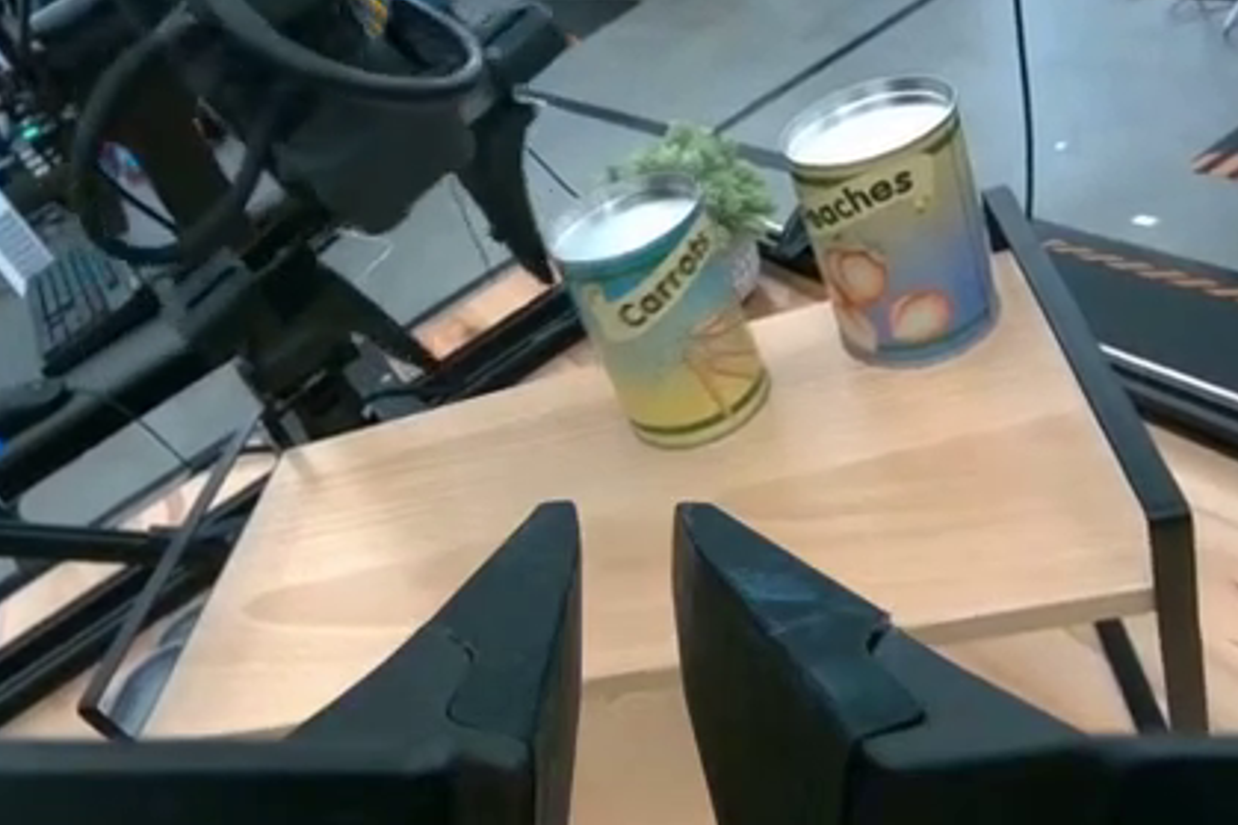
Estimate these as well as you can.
The real width of the gold-sided can at <642, 252> is roughly 60 mm.
The true length of the gold-sided can at <642, 252>, not its pixel size, is 116 mm.
